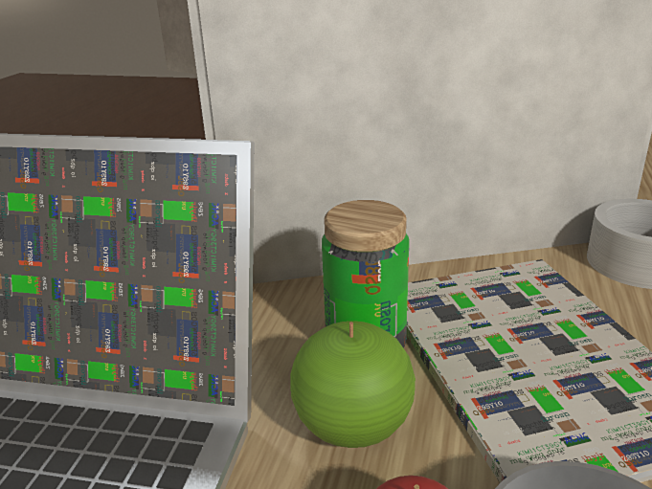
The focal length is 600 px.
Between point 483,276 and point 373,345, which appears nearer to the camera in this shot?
point 373,345

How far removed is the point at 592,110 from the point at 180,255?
40.3cm

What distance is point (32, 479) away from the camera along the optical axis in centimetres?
37.0

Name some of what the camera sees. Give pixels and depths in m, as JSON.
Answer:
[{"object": "jar", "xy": [367, 265], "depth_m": 0.420}, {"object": "book", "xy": [552, 375], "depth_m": 0.438}]

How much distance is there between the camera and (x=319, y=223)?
1.848 ft

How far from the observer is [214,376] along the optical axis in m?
0.407

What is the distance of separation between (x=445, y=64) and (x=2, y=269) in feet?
1.263

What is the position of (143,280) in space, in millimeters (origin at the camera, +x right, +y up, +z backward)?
(-124, -25, -406)

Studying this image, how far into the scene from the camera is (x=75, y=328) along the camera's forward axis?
422mm

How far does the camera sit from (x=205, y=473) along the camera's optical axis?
14.56 inches

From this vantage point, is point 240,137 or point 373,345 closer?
point 373,345

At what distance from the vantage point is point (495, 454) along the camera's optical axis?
377mm

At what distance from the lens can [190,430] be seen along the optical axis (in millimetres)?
400

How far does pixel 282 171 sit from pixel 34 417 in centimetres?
27.2

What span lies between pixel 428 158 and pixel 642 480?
1.003 feet

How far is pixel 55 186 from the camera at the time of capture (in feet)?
1.337

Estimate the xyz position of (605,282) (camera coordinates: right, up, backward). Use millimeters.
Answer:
(261, -36, -561)
